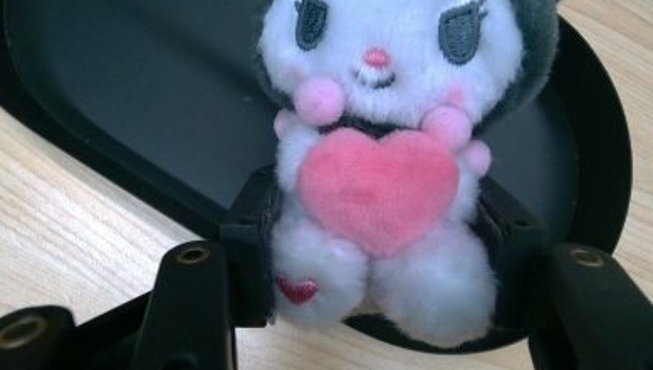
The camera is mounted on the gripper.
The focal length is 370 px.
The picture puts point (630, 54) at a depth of 18.1 centimetres.
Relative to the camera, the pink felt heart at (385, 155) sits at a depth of 6.3 centimetres.
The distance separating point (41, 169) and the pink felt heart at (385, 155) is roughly 17.4 centimetres.
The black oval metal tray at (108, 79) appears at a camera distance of 17.0 centimetres.
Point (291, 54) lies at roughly 6.9 centimetres from the camera.
